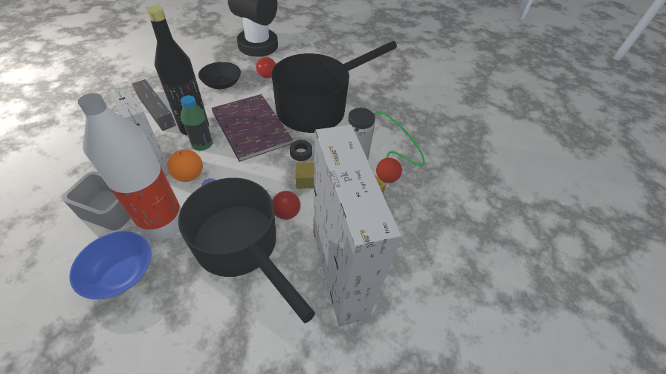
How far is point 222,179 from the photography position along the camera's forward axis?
2.242ft

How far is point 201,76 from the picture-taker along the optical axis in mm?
1012

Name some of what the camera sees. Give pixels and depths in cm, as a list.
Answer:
- bottle (129,168): 54.3 cm
- box (351,224): 40.5 cm

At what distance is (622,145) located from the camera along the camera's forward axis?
956mm

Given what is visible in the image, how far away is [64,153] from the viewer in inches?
32.63

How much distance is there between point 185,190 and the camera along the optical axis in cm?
78.0

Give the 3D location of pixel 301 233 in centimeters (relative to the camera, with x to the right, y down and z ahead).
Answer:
(-6.6, 9.7, 72.5)

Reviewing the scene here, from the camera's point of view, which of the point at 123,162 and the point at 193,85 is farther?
the point at 193,85

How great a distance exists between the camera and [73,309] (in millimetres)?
604

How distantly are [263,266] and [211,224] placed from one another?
0.218 m

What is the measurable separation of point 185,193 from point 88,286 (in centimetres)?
25.1

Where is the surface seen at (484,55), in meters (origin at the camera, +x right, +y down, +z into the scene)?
(0.535, -0.467, 1.224)

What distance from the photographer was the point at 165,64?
0.739 meters

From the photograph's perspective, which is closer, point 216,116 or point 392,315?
point 392,315

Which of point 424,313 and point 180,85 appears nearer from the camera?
point 424,313

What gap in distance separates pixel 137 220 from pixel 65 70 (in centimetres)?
71.5

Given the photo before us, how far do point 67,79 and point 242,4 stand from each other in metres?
0.558

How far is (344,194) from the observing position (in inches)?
17.01
